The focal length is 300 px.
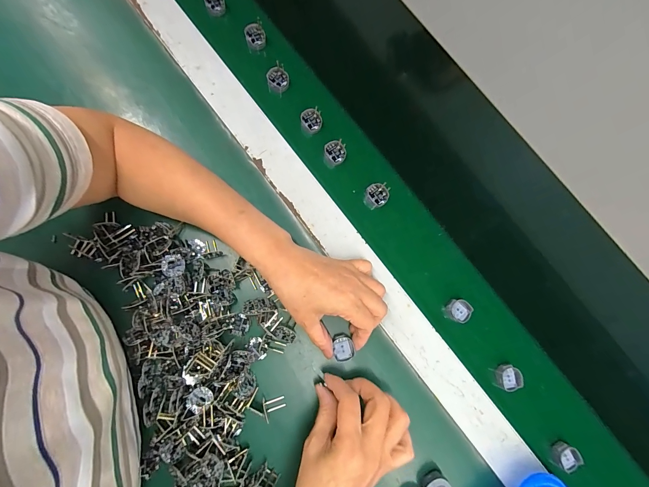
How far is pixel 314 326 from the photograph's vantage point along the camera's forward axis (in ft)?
1.023

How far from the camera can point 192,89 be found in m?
0.388

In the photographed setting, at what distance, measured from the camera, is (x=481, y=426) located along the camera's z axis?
343 millimetres

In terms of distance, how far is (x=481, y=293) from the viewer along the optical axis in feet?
1.253

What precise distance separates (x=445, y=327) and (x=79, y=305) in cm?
40.2

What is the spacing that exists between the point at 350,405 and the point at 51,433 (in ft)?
0.744

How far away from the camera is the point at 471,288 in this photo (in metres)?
0.386

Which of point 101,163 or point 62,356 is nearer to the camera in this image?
point 62,356

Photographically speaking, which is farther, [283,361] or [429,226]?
[429,226]

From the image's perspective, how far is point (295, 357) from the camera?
1.117ft

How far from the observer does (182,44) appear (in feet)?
1.288

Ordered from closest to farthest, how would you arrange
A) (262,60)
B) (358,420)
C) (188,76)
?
(358,420) → (188,76) → (262,60)

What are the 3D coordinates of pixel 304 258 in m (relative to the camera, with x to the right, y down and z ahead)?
(-0.020, 0.015, 0.305)

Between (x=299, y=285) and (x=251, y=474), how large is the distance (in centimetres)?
20.6

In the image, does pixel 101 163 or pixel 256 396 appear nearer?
pixel 101 163

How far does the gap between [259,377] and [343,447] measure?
119 millimetres

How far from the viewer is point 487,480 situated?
1.094ft

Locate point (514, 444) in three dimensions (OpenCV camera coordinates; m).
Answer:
(0.215, 0.228, 0.342)

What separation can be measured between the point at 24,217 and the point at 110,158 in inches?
3.85

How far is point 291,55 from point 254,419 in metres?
0.463

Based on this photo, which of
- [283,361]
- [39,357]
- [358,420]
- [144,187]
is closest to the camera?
[39,357]

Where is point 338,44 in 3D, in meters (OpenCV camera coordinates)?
(0.045, -0.647, 0.978)

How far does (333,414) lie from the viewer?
296 millimetres
